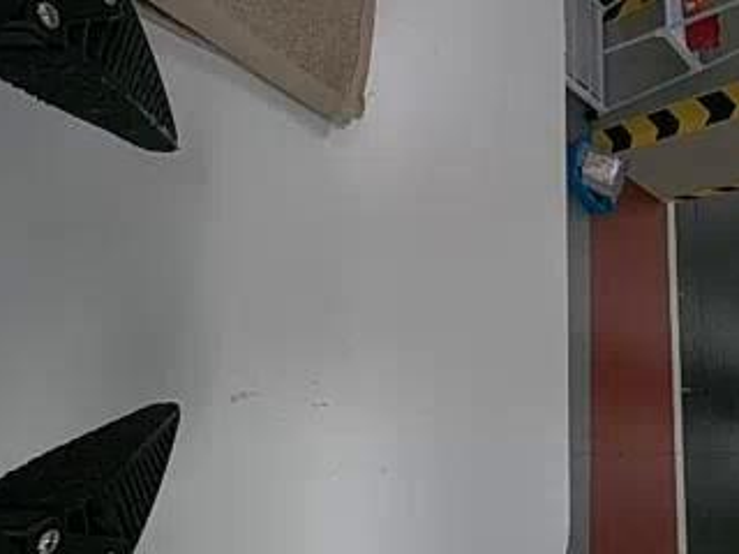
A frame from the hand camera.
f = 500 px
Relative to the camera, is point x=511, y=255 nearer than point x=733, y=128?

yes

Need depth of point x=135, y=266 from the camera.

23.8 cm

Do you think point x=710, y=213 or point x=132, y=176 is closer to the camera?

point x=132, y=176

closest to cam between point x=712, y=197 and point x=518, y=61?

point x=518, y=61

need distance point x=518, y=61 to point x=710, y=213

348.5 cm

